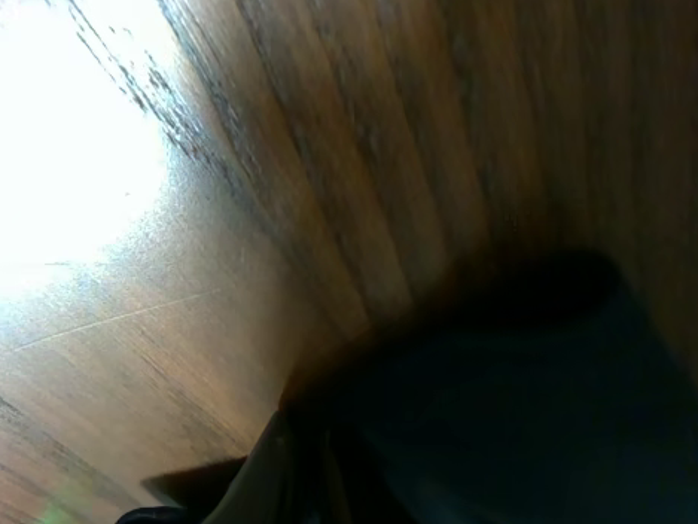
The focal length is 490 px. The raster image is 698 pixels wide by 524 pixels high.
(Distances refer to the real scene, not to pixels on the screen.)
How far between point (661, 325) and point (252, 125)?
0.252ft

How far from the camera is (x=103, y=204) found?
0.06 meters

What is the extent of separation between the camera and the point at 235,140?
6.0cm

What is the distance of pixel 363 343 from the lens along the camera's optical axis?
3.33 inches

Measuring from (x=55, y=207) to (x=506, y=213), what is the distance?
6.3 centimetres

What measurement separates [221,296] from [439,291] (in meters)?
0.04

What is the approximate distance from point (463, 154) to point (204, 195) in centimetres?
3.5

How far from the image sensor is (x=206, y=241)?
2.72 inches

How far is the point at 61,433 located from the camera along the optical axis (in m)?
0.10

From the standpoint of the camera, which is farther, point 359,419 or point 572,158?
point 359,419

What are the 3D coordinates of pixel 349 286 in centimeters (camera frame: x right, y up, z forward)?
(0.0, -0.4, 7.6)

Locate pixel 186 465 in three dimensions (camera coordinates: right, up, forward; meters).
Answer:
(-0.036, -0.045, 0.105)

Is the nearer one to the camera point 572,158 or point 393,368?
point 572,158

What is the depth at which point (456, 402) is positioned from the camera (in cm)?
9.3

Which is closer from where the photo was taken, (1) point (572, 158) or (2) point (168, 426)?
(1) point (572, 158)

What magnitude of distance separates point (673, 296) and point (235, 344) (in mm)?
73

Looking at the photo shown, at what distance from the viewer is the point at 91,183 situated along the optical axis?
62 mm

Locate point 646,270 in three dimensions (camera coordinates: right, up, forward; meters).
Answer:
(0.046, -0.001, 0.079)

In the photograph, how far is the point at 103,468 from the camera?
0.10 meters

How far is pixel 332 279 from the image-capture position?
0.07 meters
